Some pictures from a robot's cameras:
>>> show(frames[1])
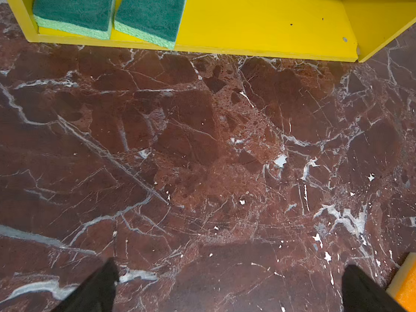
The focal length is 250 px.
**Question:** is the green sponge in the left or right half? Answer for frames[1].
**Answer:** Left

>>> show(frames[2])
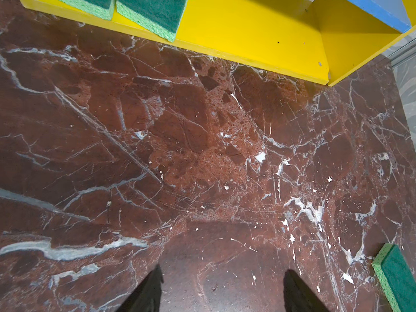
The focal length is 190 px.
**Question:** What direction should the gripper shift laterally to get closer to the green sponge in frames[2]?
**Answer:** Right

